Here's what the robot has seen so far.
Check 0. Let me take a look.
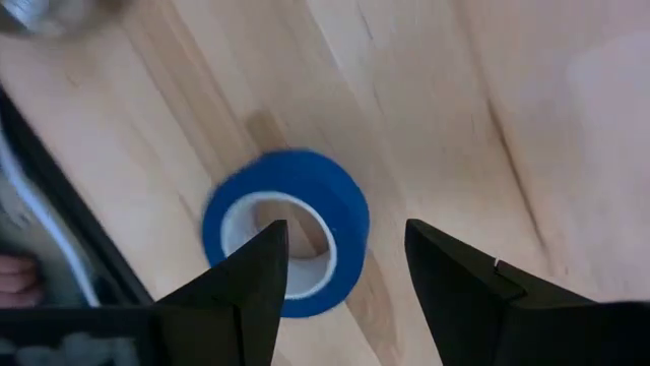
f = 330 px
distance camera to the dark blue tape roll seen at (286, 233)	10 centimetres
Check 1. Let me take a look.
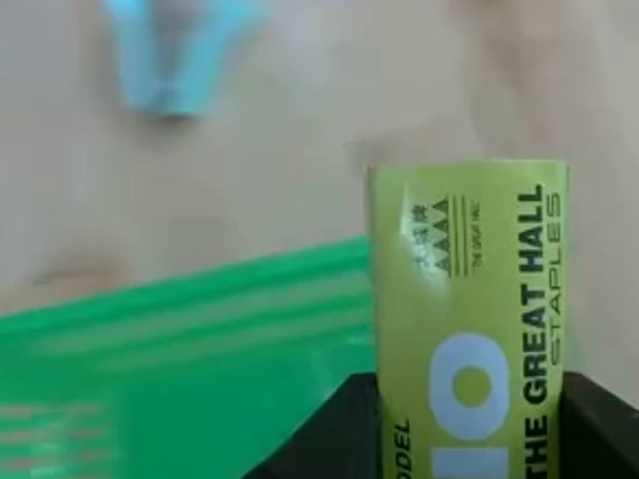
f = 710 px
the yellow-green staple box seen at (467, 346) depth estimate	9 centimetres
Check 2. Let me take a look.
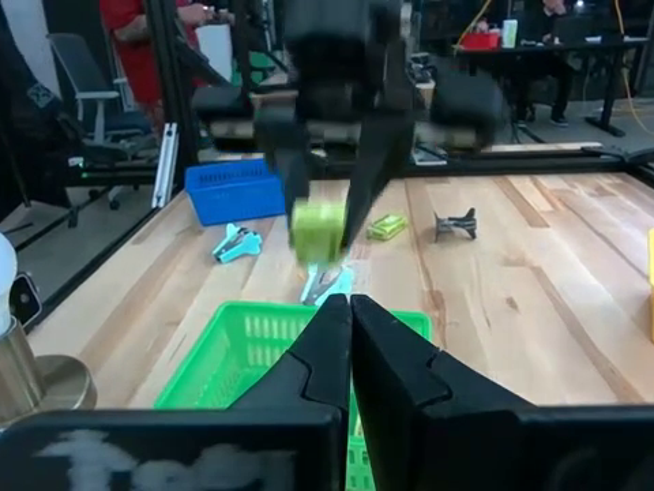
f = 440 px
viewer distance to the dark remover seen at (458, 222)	54 centimetres
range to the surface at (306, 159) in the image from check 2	26 centimetres
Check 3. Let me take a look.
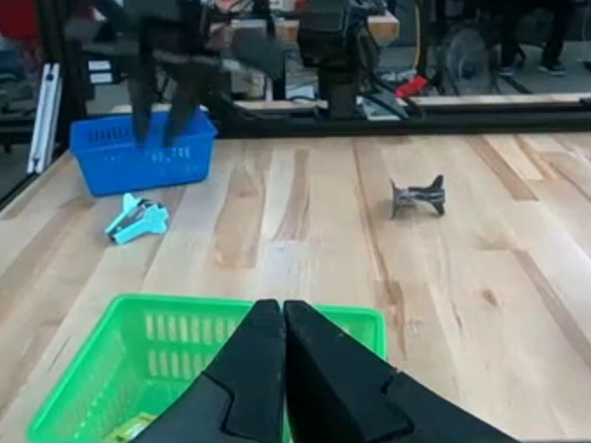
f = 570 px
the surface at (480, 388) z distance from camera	34 centimetres
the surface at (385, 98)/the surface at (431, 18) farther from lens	the surface at (431, 18)
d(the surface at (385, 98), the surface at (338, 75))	10 centimetres
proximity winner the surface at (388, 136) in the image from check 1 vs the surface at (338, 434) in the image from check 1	the surface at (338, 434) in the image from check 1
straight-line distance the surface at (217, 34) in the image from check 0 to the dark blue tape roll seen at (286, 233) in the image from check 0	9 centimetres
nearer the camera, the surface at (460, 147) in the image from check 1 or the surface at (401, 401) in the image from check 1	the surface at (401, 401) in the image from check 1
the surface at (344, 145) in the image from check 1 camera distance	25 centimetres
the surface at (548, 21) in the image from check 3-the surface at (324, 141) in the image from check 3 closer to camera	the surface at (324, 141) in the image from check 3
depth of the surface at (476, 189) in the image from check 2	68 centimetres
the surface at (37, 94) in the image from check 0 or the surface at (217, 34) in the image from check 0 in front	the surface at (217, 34) in the image from check 0
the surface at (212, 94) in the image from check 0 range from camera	14 centimetres
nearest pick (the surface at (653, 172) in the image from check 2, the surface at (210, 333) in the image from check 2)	the surface at (210, 333) in the image from check 2
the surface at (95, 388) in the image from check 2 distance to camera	34 centimetres
